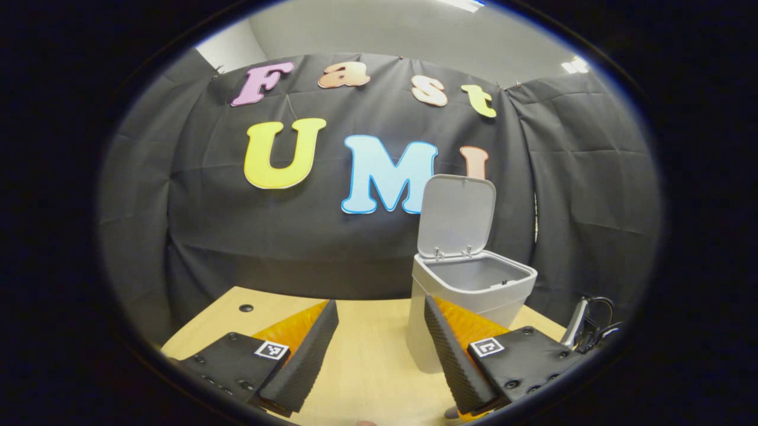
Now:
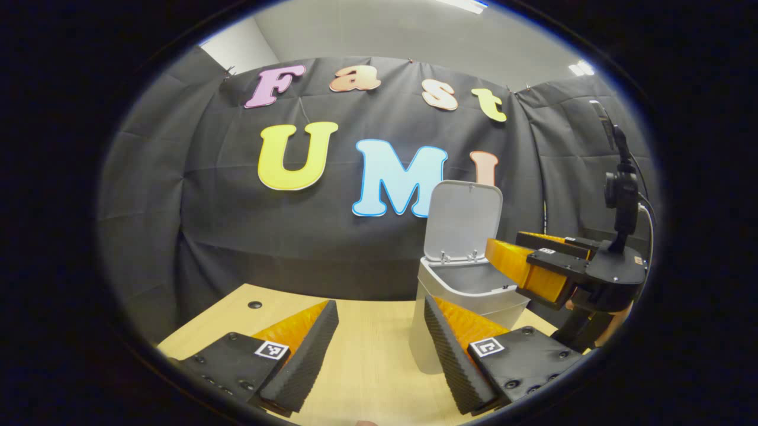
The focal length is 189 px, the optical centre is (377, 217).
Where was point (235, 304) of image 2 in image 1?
[226, 308]
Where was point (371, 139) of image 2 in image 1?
[359, 135]
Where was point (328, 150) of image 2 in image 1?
[316, 147]
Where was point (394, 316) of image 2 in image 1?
[390, 315]
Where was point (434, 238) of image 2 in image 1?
[428, 234]
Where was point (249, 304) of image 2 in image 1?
[240, 307]
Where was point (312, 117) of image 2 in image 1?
[300, 114]
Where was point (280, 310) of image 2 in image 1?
[273, 312]
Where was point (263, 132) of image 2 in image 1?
[249, 130]
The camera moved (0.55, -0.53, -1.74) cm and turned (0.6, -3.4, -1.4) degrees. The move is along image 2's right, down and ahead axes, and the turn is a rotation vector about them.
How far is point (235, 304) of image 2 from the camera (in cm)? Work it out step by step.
Same point in image 1: (226, 308)
Lens distortion: too large to triangulate
Depth by eye ≈ 50.7 cm
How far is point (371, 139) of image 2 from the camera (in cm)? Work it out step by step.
Same point in image 1: (359, 135)
Lens distortion: too large to triangulate
Depth by eye ≈ 74.8 cm
